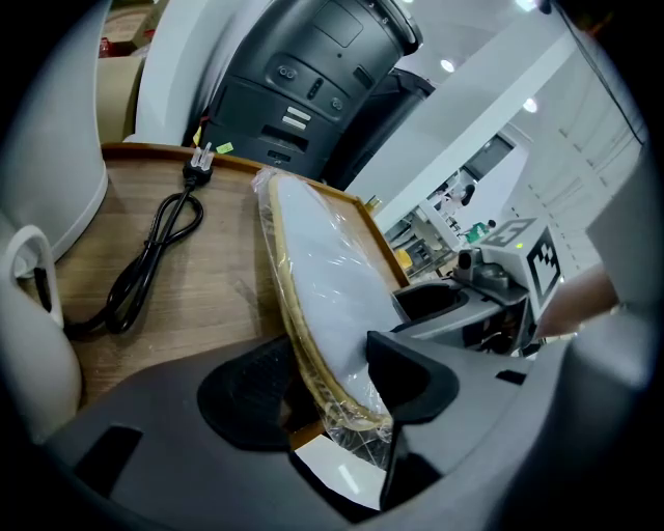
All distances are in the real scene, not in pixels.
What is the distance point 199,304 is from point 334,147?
32.41 inches

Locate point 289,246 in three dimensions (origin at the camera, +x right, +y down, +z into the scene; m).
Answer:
(-0.030, -0.011, 0.113)

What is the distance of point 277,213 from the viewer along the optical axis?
0.395 feet

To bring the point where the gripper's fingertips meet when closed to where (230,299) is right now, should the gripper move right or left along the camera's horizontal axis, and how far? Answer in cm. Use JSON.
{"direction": "left", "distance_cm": 8.5}

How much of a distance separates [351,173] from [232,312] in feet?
3.287

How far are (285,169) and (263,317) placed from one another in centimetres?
71.7

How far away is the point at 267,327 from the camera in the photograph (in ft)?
0.369

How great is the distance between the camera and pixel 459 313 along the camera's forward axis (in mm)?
92

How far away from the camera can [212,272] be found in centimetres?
10.8

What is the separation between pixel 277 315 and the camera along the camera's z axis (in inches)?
4.81

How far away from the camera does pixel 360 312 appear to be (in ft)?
0.367

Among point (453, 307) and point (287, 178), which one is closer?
point (453, 307)

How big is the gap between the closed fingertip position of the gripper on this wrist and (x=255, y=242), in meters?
0.115

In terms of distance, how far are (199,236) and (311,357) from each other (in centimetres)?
13.5

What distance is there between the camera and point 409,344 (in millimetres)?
67

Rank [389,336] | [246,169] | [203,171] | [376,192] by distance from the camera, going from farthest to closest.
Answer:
[376,192] → [246,169] → [203,171] → [389,336]

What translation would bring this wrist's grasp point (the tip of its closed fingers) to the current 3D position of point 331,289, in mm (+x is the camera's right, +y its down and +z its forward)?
(-7, -32, 0)

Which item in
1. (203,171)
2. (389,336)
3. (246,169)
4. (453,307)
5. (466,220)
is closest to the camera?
(389,336)

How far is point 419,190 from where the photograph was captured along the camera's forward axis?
587mm

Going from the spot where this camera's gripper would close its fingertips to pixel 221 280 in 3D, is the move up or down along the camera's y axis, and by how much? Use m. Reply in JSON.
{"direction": "up", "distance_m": 0.037}

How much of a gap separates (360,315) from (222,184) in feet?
0.671

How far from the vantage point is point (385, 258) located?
28.4 centimetres

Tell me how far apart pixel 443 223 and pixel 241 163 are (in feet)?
2.573

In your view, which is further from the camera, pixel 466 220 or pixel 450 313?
pixel 466 220

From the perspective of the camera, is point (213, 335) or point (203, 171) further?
point (203, 171)

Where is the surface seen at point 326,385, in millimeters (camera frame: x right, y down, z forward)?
(-2, 77, 81)

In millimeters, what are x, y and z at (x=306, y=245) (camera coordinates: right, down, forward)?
(-18, -12, 119)
